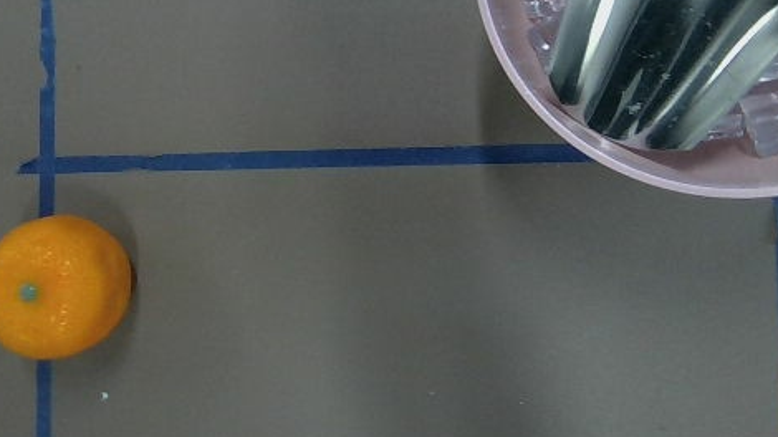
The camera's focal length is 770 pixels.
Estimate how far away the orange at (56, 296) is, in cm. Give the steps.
Actual span: about 7.3 cm
Opposite edges: (56, 216), (56, 358)
Span in the image = 358 - 216 = 142 px
Distance = focal length * actual span / span in the image = 770 * 7.3 / 142 = 39.6 cm
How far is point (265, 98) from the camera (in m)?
0.431
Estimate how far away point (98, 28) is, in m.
0.451
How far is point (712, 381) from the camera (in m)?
0.382
